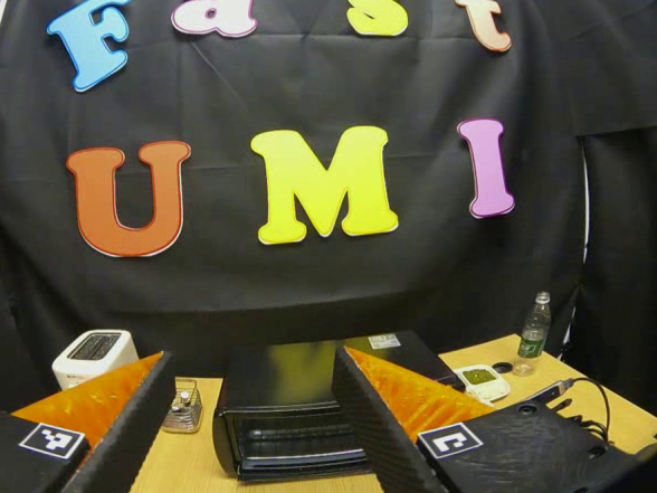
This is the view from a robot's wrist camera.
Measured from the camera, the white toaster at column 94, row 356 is 528 mm away.
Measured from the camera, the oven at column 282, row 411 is 405 mm away.
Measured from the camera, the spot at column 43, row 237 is 653 mm away.
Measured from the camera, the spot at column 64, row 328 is 726 mm away.
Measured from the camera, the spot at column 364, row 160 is 843 mm away.
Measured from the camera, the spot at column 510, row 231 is 952 mm away.
